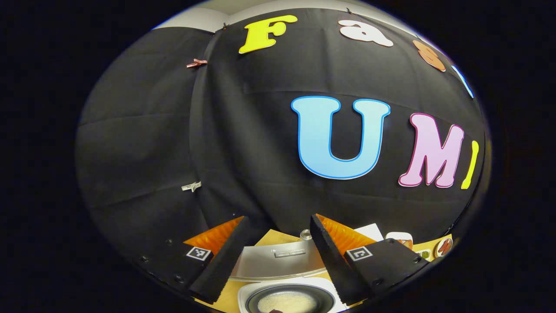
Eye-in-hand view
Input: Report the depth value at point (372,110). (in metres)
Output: 0.327 m
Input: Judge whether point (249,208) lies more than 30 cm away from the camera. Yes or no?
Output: yes
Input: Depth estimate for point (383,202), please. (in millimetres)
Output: 367 mm
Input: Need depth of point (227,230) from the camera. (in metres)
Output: 0.114 m
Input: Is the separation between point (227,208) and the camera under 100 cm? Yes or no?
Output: yes
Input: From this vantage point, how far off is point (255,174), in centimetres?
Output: 52.1 cm
